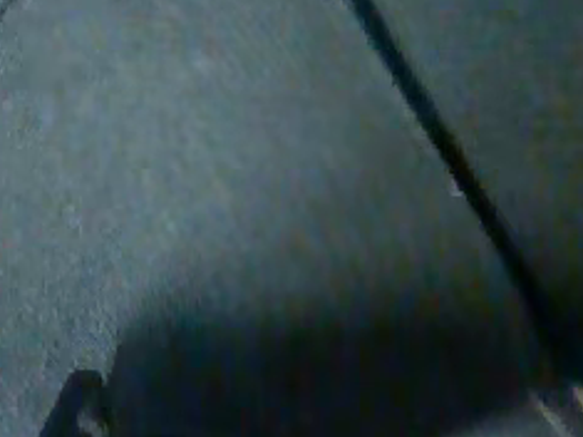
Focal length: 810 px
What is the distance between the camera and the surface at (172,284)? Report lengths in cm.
It's about 12.5 cm away.

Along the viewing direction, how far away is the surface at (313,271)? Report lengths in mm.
117 mm, roughly.

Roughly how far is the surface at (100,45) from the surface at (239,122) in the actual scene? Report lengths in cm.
About 2.6 cm.

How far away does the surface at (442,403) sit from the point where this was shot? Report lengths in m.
Maybe 0.118 m.

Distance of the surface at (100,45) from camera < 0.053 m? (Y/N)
N

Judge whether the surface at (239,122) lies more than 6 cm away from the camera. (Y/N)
Y

